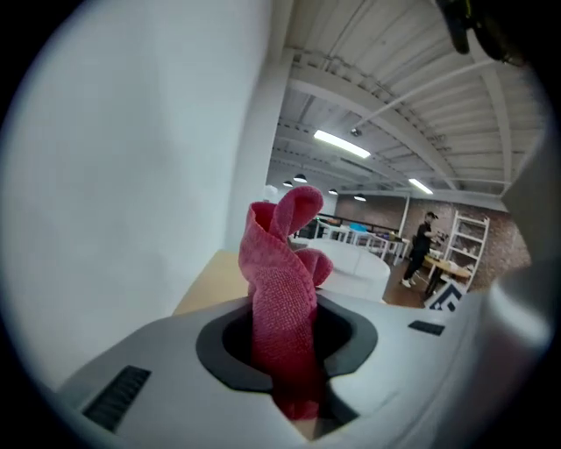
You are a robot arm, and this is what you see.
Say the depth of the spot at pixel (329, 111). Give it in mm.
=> 2079
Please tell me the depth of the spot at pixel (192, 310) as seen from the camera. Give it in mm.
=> 366
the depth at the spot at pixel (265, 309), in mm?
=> 71
